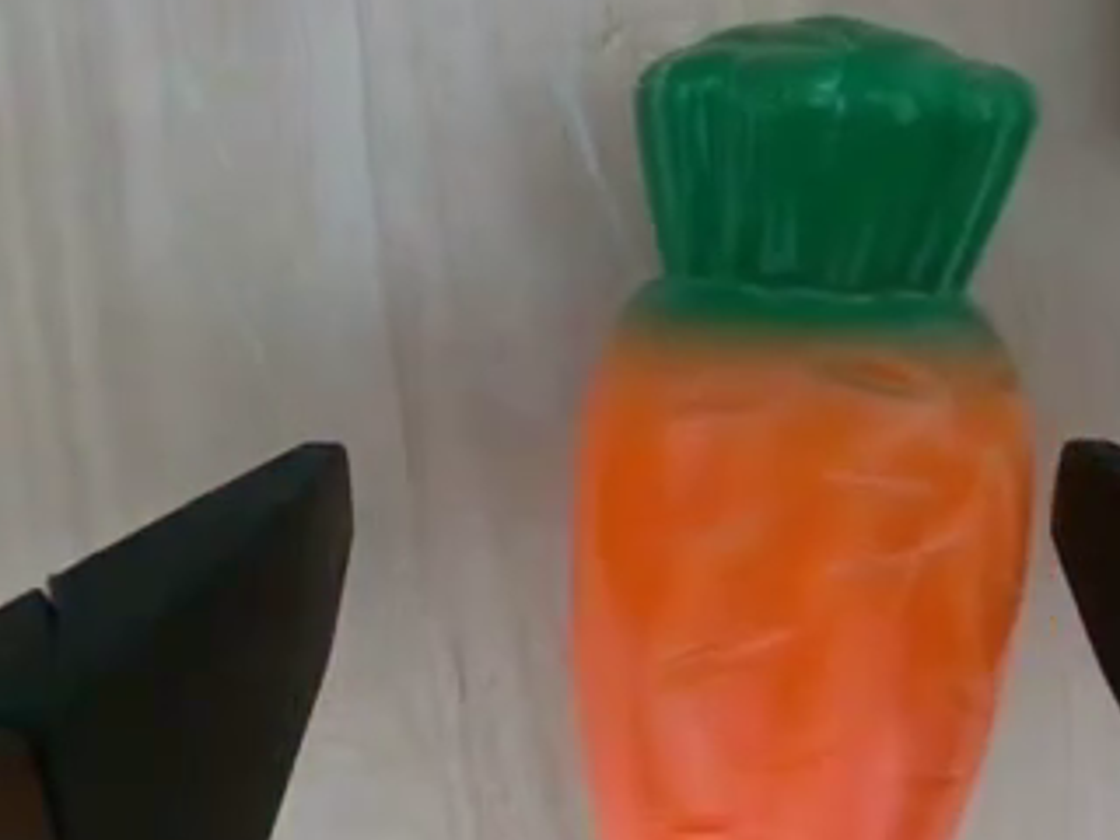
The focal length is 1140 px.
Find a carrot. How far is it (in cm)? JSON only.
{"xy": [806, 488], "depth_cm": 8.3}
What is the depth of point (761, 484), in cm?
8.4
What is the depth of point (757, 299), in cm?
8.8
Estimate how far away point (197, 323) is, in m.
0.119
